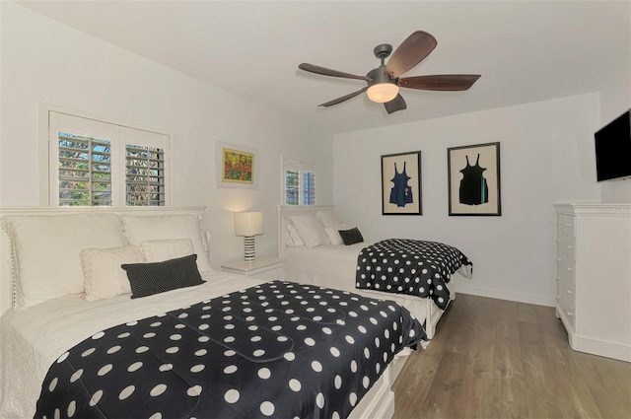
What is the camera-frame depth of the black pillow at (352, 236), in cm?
395.7
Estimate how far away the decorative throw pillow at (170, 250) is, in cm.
206.1
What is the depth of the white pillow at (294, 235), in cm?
391.4
